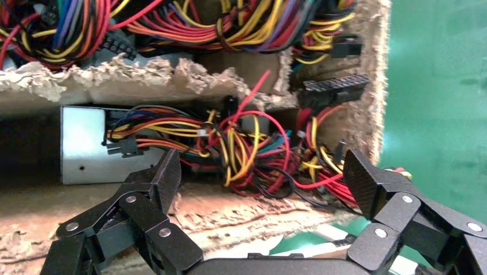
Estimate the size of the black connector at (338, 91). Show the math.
True span ≈ 4.7 cm
Edge pixels: (298, 98), (364, 88)
Span in pixels = sqrt((364 - 298)^2 + (98 - 88)^2) = 67 px
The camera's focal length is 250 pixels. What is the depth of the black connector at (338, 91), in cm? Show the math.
Depth = focal length * true span / span in pixels = 250 * 4.7 / 67 = 17.5 cm
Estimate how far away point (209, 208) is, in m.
0.153
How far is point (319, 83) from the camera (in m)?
0.167
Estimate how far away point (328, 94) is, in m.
0.171
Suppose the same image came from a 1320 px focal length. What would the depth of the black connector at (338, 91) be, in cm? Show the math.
Depth = focal length * true span / span in pixels = 1320 * 4.7 / 67 = 92.6 cm
